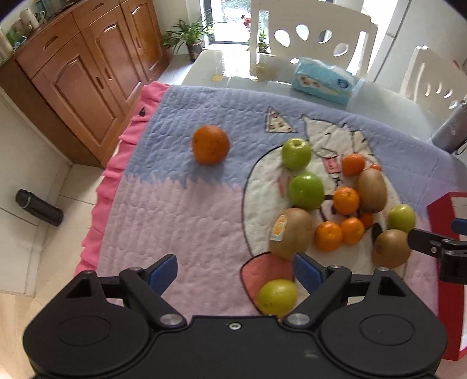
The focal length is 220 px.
- Does the large orange surpass 7.1 centimetres in width?
- nope
- Let me check the distance from the wooden cabinet at (x=88, y=73) to the blurred green apple at (x=277, y=296).
- 125.4 centimetres
- Kindly provide the distance between the cat-print quilt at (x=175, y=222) and the large orange at (x=211, y=144).
- 11.3 centimetres
